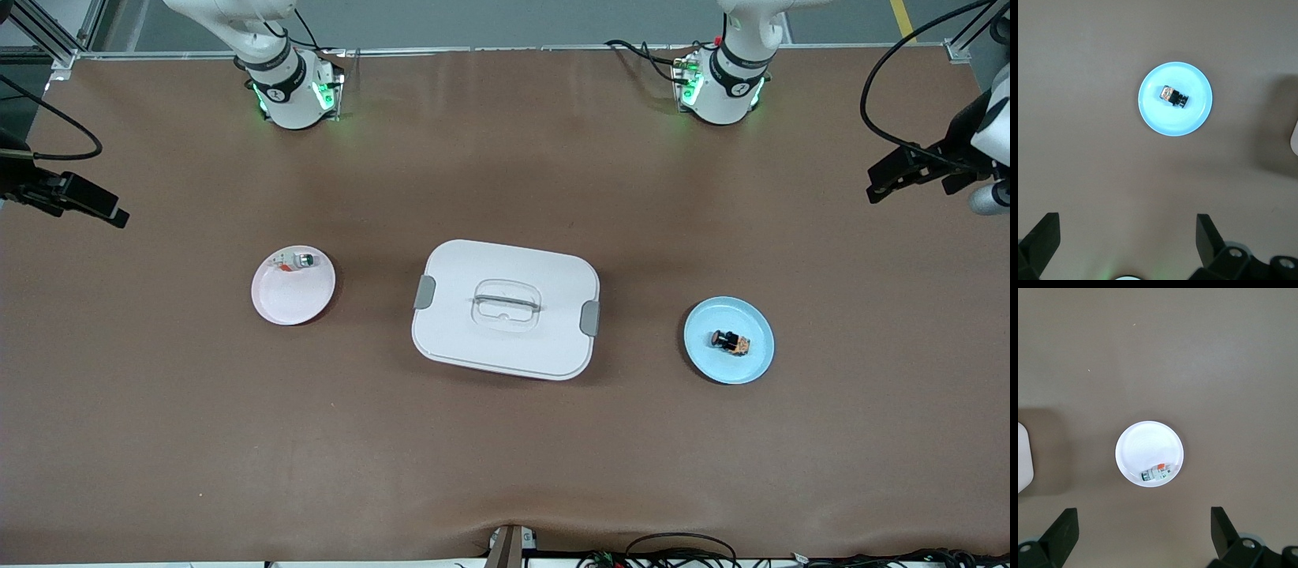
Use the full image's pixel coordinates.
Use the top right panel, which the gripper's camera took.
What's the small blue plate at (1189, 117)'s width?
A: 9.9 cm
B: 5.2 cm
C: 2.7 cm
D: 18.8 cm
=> D: 18.8 cm
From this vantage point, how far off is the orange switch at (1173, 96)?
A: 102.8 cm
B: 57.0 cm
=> B: 57.0 cm
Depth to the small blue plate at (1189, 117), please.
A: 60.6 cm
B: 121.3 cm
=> A: 60.6 cm
